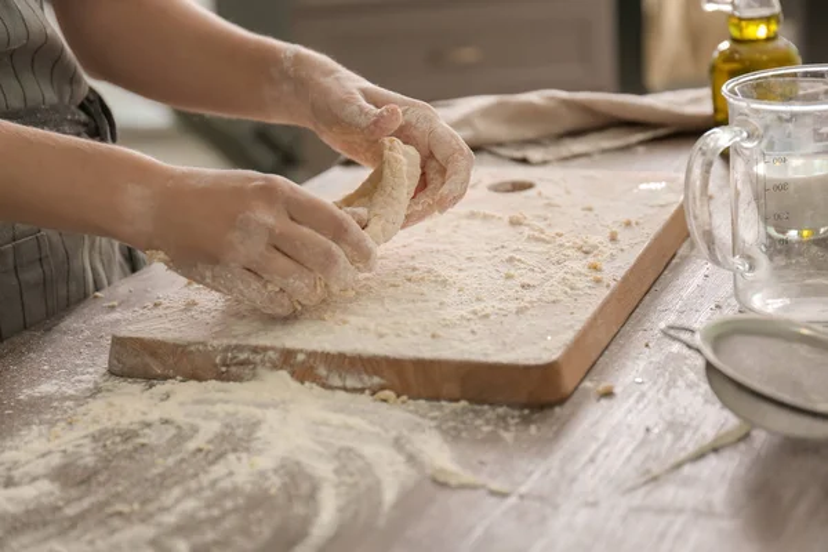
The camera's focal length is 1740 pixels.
> So how far away from us is the beige cloth @ column 573, row 122 in this picture? Tell me briefly.
Looks like 187cm.
